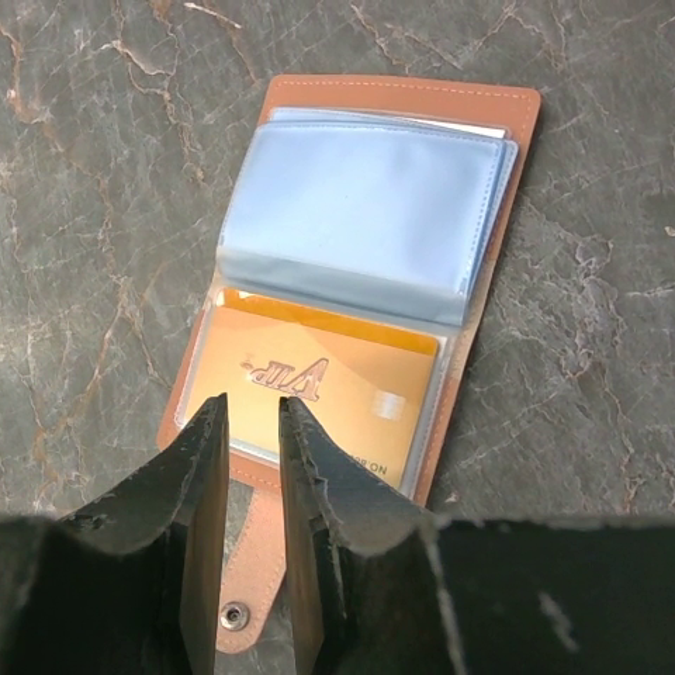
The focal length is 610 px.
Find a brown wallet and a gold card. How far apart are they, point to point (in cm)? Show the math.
Brown wallet: at (429, 99), depth ≈ 21.5 cm
Gold card: at (284, 348), depth ≈ 22.1 cm
Difference across the image ≈ 10.2 cm
Depth difference = 22.1 − 21.5 = 0.6 cm
Straight-line distance = √(difference across the image² + depth difference²) = √(10.2² + 0.6²) = 10.2 cm
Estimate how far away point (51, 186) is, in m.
0.291
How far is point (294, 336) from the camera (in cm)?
22.0
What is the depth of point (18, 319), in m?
0.290
